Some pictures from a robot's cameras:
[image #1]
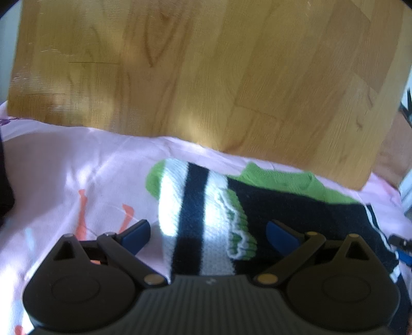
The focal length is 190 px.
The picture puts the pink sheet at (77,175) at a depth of 0.162 meters.
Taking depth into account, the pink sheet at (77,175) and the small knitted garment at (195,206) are 0.129 meters apart.
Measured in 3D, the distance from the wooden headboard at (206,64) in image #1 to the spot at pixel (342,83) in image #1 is 0.227 meters.
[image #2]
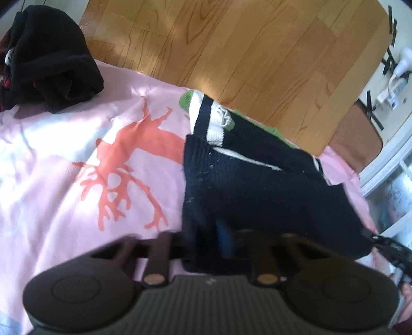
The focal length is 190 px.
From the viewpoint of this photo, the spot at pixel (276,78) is 0.404 meters away.
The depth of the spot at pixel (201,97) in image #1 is 0.251 meters.
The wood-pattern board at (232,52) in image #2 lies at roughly 0.362 meters from the camera.
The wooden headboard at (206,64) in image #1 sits 0.222 meters from the camera.
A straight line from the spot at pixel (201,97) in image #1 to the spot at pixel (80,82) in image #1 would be 0.182 meters long.
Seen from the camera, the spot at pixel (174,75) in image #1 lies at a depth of 0.228 meters.
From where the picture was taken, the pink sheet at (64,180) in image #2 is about 0.129 meters away.
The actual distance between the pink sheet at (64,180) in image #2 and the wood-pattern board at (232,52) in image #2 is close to 0.404 meters.
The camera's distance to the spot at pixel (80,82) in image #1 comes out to 0.203 meters.
